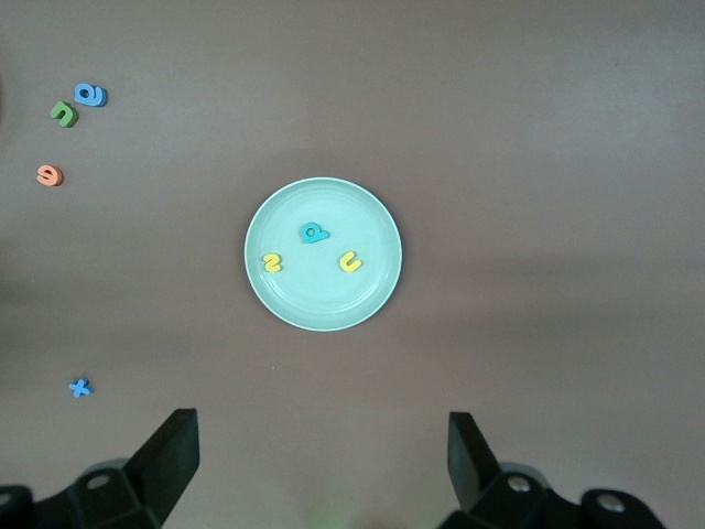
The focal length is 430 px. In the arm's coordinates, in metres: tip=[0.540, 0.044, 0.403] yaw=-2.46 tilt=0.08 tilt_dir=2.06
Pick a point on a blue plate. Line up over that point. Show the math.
Blue plate: pixel (322, 287)
Where the gripper would land: (348, 252)
Gap right in the image: about -0.036 m
Gap up in the image: about -0.047 m
Image right, in the arm's axes = (cos(yaw), sin(yaw)) = (cos(-2.46), sin(-2.46)) = (-0.777, -0.630)
Image up, in the arm's axes = (-sin(yaw), cos(yaw)) = (0.630, -0.777)
Move = gap right * image right + gap up * image up = -0.036 * (-0.777, -0.630) + (-0.047) * (0.630, -0.777) = (-0.002, 0.059) m
Goal = tip + move = (0.540, 0.044) + (-0.002, 0.059) = (0.538, 0.103) m
Distance to move = sqrt((-0.002)^2 + 0.059^2) = 0.059 m
Lined up before the move (within 0.02 m)? 0.059 >= 0.02, so no
